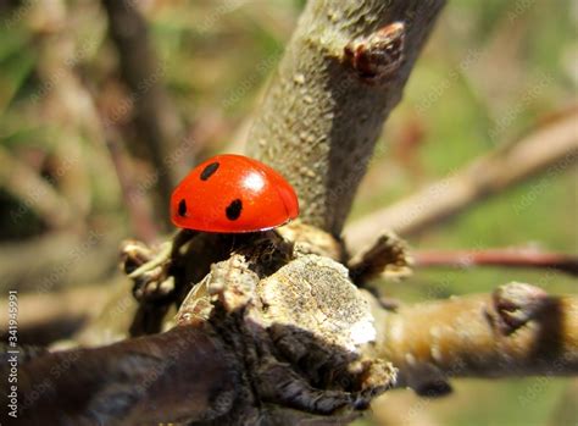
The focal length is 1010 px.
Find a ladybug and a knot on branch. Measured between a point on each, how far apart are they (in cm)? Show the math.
Ladybug: pixel (233, 197), depth ≈ 6.0 cm
Knot on branch: pixel (292, 330), depth ≈ 4.9 cm
Difference across the image ≈ 0.8 cm
Depth difference = 6.0 - 4.9 = 1.1 cm
Distance = sqrt(difference across the image^2 + depth difference^2) = sqrt(0.8^2 + 1.1^2) = 1.4 cm
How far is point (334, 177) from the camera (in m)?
0.059
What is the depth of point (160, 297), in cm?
5.8
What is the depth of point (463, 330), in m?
0.056
